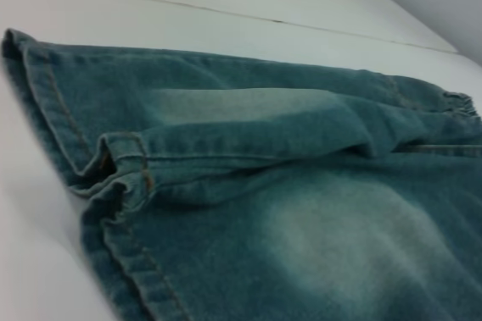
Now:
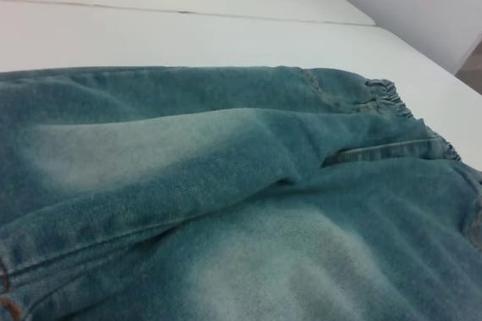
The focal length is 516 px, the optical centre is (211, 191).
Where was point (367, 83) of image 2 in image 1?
[445, 94]
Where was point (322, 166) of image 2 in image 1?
[396, 150]
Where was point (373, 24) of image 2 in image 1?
[456, 52]
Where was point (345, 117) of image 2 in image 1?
[421, 114]
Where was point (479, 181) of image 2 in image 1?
out of view
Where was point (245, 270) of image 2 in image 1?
[319, 219]
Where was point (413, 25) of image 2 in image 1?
out of view
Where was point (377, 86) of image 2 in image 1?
[454, 98]
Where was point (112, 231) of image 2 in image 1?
[220, 150]
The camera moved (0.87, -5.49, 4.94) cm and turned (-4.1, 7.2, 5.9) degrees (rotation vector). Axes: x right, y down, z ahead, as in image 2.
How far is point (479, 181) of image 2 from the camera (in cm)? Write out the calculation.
In image 1: out of view, so can't triangulate
Depth by eye ≈ 45.4 cm
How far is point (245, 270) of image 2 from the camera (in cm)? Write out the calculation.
In image 1: (319, 219)
Lens distortion: small
With the camera's turn undone = (319, 219) rotated by (4.1, -7.2, -5.9) degrees = (253, 174)
Parallax in y = 174 - 270 = -96 px
Pixels from centre = 174 - 191 = -17 px
Depth = (focal length * move down - pixels from centre * move ahead) / parallax = (516 * (-5.49) - (-17) * 4.94) / (-96) = (-2832.84 - (-83.98)) / (-96) = -2748.86 / (-96) = 28.6 cm
